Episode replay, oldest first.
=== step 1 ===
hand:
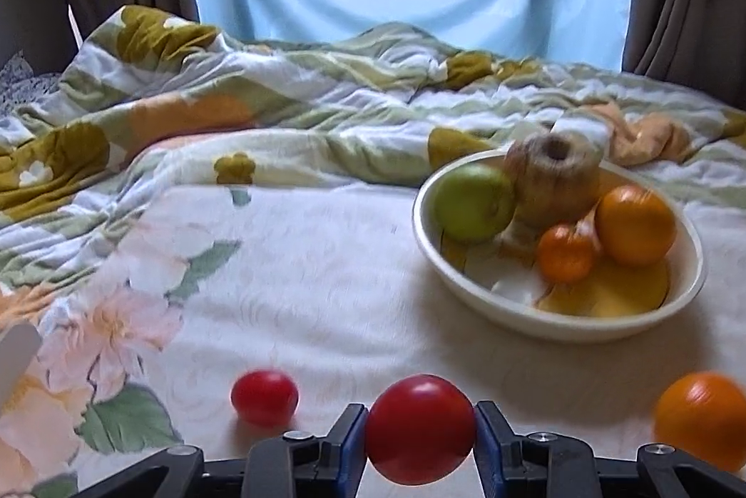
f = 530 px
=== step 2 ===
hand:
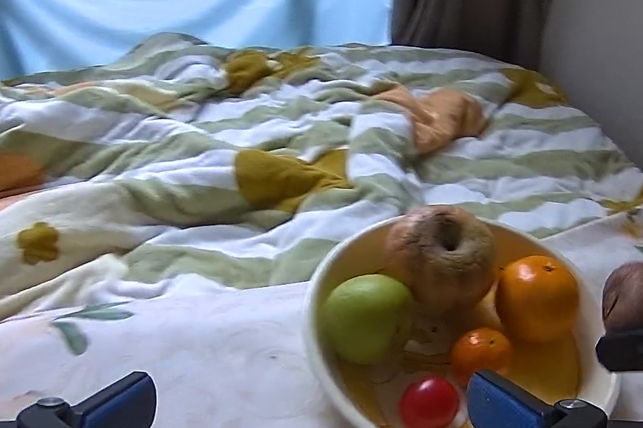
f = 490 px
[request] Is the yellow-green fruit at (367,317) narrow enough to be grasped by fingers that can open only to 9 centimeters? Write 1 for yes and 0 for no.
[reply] 1
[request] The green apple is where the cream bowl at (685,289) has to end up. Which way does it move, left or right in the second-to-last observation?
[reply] left
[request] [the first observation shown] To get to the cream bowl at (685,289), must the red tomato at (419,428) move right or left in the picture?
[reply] right
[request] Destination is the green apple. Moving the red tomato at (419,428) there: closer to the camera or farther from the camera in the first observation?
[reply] farther
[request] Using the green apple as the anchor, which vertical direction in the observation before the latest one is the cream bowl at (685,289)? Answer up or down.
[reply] down
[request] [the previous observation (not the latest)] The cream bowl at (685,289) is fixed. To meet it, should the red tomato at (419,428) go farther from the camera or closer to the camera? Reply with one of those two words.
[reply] farther
